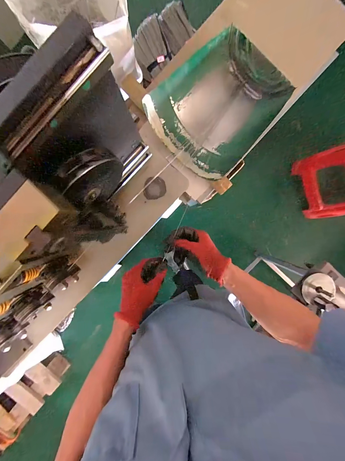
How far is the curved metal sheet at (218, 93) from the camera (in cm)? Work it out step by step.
Edge pixels: (170, 150), (266, 57)
Real span ≈ 43.9 cm
Apparent span = √((266 - 170)² + (150 - 57)²) = 134 px
Focal length ≈ 210 px
Distance from the camera = focal length · real span / apparent span = 210 · 43.9 / 134 = 68.8 cm
